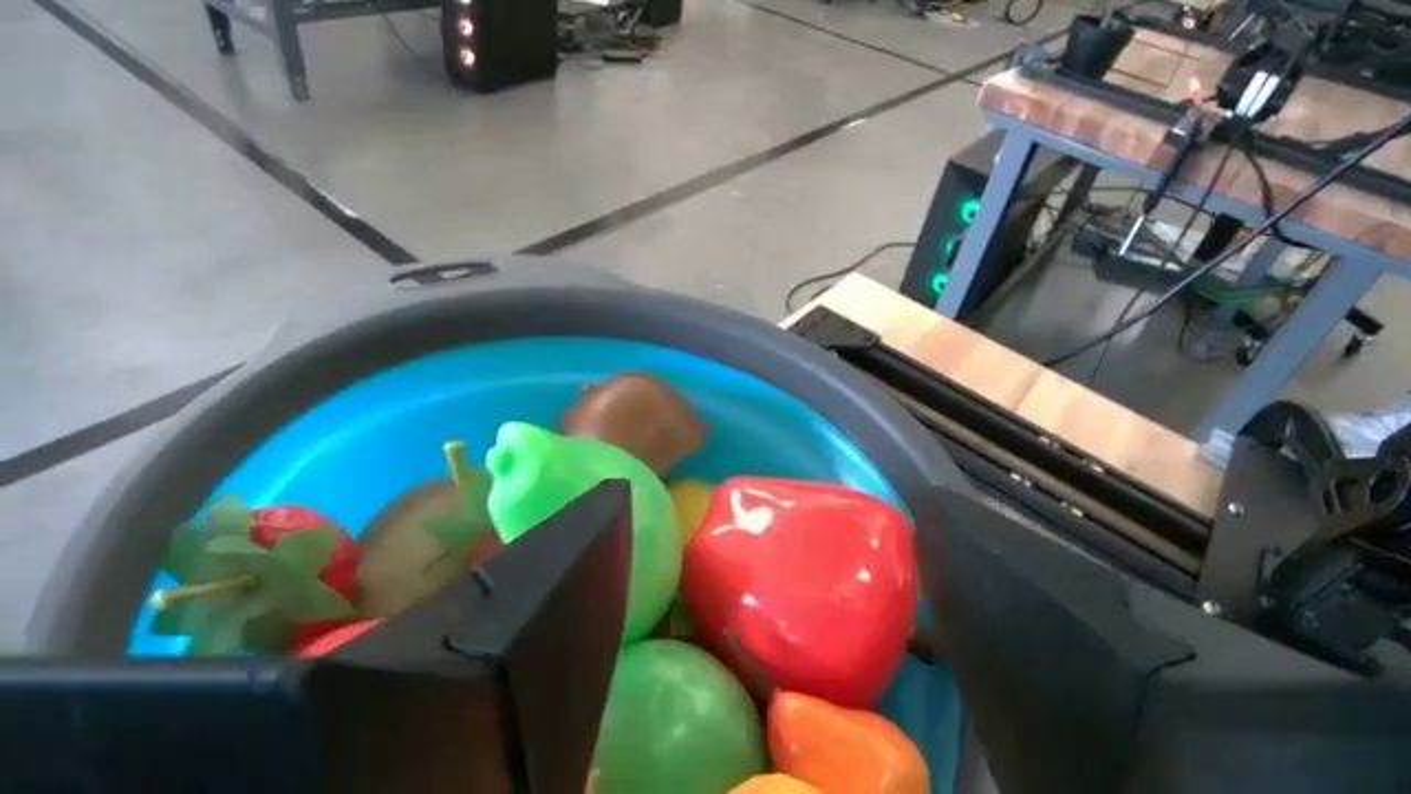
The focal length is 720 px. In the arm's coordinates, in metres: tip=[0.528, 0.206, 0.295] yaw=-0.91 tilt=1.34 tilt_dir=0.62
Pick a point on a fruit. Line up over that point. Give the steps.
Fruit: at (799, 578)
Going straight down, the gripper lands at: (713, 727)
Offset right in the picture ≈ 0.018 m
Offset up in the picture ≈ 0.029 m
Picture right, in the arm's axes = (cos(yaw), sin(yaw)) = (cos(-0.91), sin(-0.91)) = (0.614, -0.790)
Picture up, in the arm's axes = (-sin(yaw), cos(yaw)) = (0.790, 0.614)
Move = offset right × picture right + offset up × picture up = 0.018 × (0.614, -0.790) + 0.029 × (0.790, 0.614) = (0.034, 0.004) m
Goal = tip + move = (0.528, 0.206) + (0.034, 0.004) = (0.562, 0.210) m
Distance to move = √(0.034² + 0.004²) = 0.034 m
Lined up before moving (within 0.02 m)? 0.034 ≥ 0.02, so no
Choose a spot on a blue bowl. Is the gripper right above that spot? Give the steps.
Blue bowl: at (596, 331)
Going straight down, the gripper lands at: (713, 727)
Offset right in the picture ≈ -0.040 m
Offset up in the picture ≈ 0.121 m
Picture right, in the arm's axes = (cos(yaw), sin(yaw)) = (cos(-0.91), sin(-0.91)) = (0.614, -0.790)
Picture up, in the arm's axes = (-sin(yaw), cos(yaw)) = (0.790, 0.614)
Move = offset right × picture right + offset up × picture up = -0.040 × (0.614, -0.790) + 0.121 × (0.790, 0.614) = (0.071, 0.106) m
Goal = tip + move = (0.528, 0.206) + (0.071, 0.106) = (0.599, 0.312) m
Distance to move = √(0.071² + 0.106²) = 0.128 m
Lined up (within 0.02 m)? 0.128 ≥ 0.02, so no
